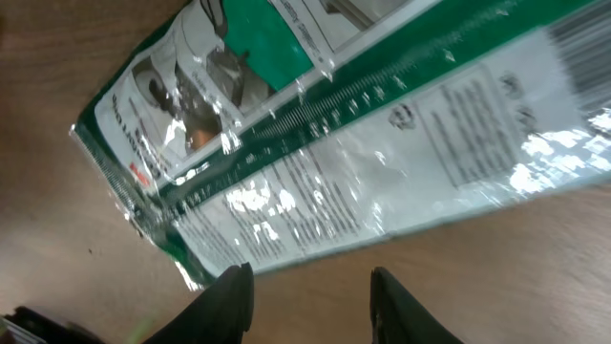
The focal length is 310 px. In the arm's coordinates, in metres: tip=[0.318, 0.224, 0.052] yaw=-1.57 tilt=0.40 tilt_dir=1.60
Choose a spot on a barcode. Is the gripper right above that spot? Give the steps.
Barcode: at (582, 32)
Spot straight below the gripper: (345, 208)
Gap right in the picture ≈ 0.060 m
Gap up in the picture ≈ 0.070 m
Picture right, in the arm's axes = (cos(yaw), sin(yaw)) = (cos(-1.57), sin(-1.57)) = (0.001, -1.000)
Picture up, in the arm's axes = (-sin(yaw), cos(yaw)) = (1.000, 0.001)
Move = gap right × picture right + gap up × picture up = 0.060 × (0.001, -1.000) + 0.070 × (1.000, 0.001) = (0.070, -0.060) m
Target = tip + move = (0.318, 0.224) + (0.070, -0.060) = (0.388, 0.164) m
Length of the move = √(0.070² + (-0.060)²) = 0.092 m
Lined up (within 0.02 m)? 0.092 ≥ 0.02, so no
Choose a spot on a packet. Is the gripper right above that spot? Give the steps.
Packet: at (304, 128)
Spot straight below the gripper: (345, 208)
Gap right in the picture ≈ -0.018 m
Gap up in the picture ≈ 0.034 m
Picture right, in the arm's axes = (cos(yaw), sin(yaw)) = (cos(-1.57), sin(-1.57)) = (0.001, -1.000)
Picture up, in the arm's axes = (-sin(yaw), cos(yaw)) = (1.000, 0.001)
Move = gap right × picture right + gap up × picture up = -0.018 × (0.001, -1.000) + 0.034 × (1.000, 0.001) = (0.034, 0.018) m
Target = tip + move = (0.318, 0.224) + (0.034, 0.018) = (0.352, 0.242) m
Length of the move = √(0.034² + 0.018²) = 0.038 m
Lined up (within 0.02 m)? 0.038 ≥ 0.02, so no
